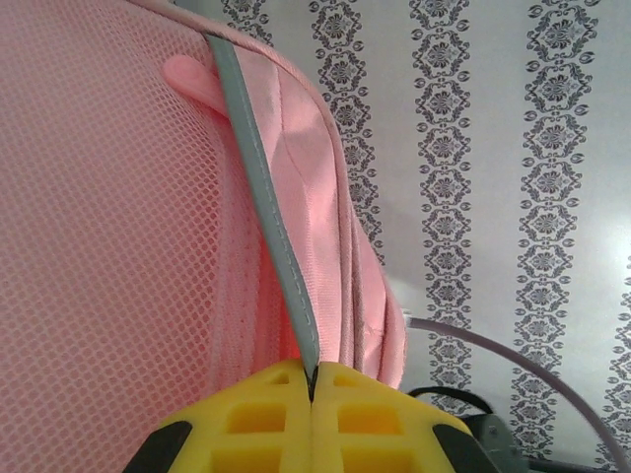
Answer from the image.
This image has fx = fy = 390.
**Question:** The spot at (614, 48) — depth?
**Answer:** ~44.0 cm

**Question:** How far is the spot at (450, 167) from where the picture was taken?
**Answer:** ~55.3 cm

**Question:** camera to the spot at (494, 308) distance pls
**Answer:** ~61.7 cm

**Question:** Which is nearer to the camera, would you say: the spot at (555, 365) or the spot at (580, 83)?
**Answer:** the spot at (580, 83)

